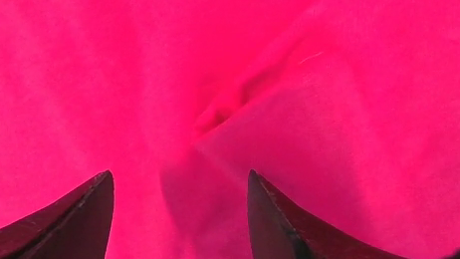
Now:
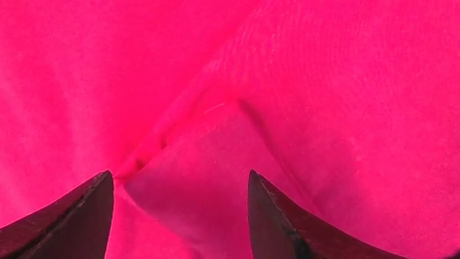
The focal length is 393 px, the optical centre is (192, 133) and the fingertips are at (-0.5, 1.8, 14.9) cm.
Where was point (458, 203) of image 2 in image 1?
out of view
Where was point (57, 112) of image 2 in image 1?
[129, 54]
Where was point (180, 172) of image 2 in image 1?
[265, 129]
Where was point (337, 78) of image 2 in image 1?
[451, 32]
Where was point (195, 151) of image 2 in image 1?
[283, 105]
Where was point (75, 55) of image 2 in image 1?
out of view
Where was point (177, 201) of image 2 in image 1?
[258, 161]
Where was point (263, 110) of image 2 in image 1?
[364, 63]
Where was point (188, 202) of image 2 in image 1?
[270, 162]
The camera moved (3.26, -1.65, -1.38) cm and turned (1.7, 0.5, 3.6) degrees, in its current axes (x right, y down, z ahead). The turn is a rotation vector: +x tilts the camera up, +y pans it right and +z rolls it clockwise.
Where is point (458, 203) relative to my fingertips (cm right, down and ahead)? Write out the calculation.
Match in image 1: out of view, so can't triangulate
Depth by eye ≈ 16.4 cm
Right of the camera ≈ 11.3 cm
Down from the camera ≈ 3.0 cm
Offset = (right, down, depth) - fingertips = (11.3, 3.0, 16.4) - (-0.5, 1.8, 14.9) = (11.8, 1.2, 1.5) cm
Between the fingers? no
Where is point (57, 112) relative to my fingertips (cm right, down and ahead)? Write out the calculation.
Match in image 1: (129, 54)
Lens distortion: small
With the camera's turn undone = (129, 54) rotated by (-1.7, -0.5, -3.6) degrees = (121, 70)
Parallax in x = 121 - 57 = 64 px
Pixels from centre = 121 - 192 = -71 px
Depth = (focal length * move right - pixels from centre * move ahead) / parallax = (393 * 3.26 - (-71) * (-1.38)) / 64 = (1281.18 - 97.98) / 64 = 1183.2 / 64 = 18.5 cm
Right of the camera = (x - centre x) * depth / focal length = (57 - 192) * 18.5 / 393 = -6.4 cm
Down from the camera = (y - centre y) * depth / focal length = (112 - 133) * 18.5 / 393 = -1.0 cm
Offset = (right, down, depth) - fingertips = (-6.4, -1.0, 18.5) - (-0.5, 1.8, 14.9) = (-5.9, -2.8, 3.6) cm
Between the fingers? no
